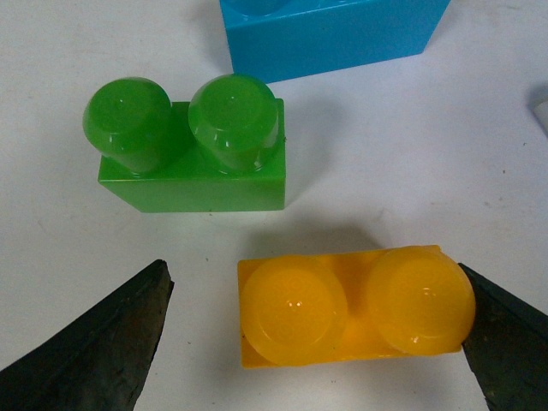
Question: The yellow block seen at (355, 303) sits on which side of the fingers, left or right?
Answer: right

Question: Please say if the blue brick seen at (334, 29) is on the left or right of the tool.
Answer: right

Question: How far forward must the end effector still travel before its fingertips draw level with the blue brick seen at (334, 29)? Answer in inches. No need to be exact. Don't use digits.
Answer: three inches

